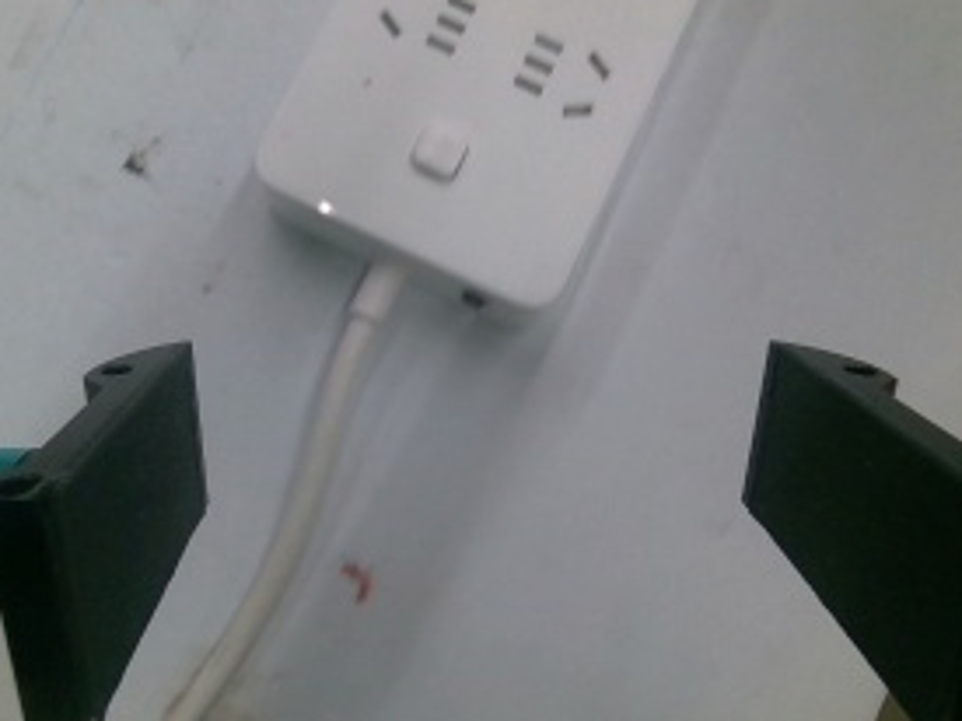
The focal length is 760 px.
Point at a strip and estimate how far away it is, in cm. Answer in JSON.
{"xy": [491, 103], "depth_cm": 19.5}
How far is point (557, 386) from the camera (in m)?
0.217
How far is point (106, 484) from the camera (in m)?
0.081
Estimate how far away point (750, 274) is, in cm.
22.0
